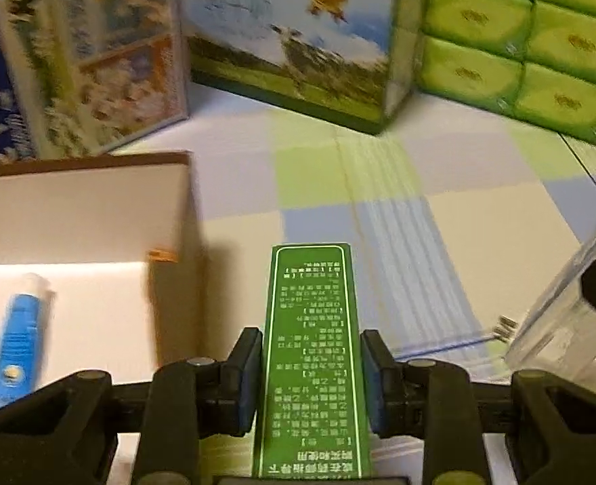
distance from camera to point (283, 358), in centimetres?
Estimated at 14.2 cm.
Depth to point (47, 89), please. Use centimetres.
Its depth is about 44.1 cm.
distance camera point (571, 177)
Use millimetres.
Looks like 524 mm.
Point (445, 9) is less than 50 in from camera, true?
Yes.
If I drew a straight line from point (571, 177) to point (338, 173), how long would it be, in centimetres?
Somewhere around 27.5 cm.
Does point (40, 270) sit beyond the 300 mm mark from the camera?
Yes.
